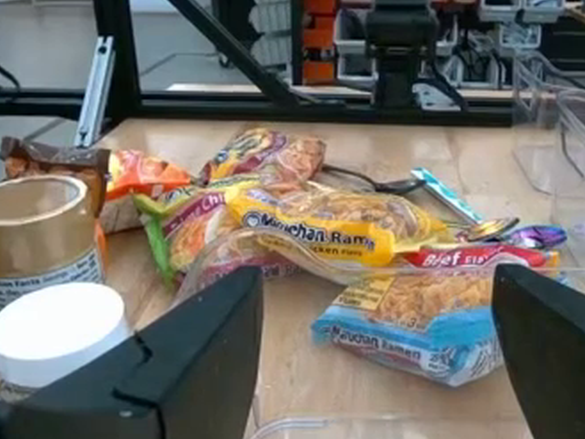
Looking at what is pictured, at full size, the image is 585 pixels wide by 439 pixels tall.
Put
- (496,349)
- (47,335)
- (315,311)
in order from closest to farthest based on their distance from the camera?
(47,335)
(496,349)
(315,311)

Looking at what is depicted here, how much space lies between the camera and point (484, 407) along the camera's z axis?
31.8cm

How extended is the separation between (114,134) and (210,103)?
0.432 ft

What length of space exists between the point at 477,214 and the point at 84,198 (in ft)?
1.150

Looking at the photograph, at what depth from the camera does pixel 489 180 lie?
57.9 centimetres

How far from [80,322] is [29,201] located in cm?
10.1

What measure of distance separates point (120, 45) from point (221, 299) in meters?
0.718

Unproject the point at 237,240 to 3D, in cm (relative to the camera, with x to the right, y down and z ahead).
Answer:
(-3.6, 1.4, 39.0)

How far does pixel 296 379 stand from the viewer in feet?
1.123

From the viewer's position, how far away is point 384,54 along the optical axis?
0.713 metres

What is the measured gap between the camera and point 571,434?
0.261 ft

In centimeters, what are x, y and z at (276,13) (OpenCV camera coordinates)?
(-7.6, -99.7, 274.6)

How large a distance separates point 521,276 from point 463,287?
0.226 m

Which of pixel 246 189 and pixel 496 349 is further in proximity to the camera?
pixel 246 189

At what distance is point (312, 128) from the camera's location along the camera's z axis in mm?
733

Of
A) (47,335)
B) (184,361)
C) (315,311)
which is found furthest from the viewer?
(315,311)

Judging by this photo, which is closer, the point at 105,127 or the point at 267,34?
the point at 105,127

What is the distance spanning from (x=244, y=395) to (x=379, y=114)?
0.671 meters

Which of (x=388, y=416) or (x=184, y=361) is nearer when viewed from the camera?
(x=184, y=361)

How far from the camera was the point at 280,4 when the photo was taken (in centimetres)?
273.0

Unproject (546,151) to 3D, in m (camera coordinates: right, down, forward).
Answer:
(0.248, -0.066, 0.548)

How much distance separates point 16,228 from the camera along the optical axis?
0.273 meters

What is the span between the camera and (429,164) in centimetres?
62.2
